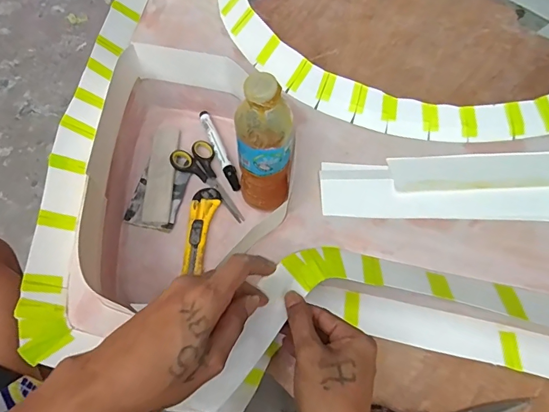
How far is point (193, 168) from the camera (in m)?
0.56
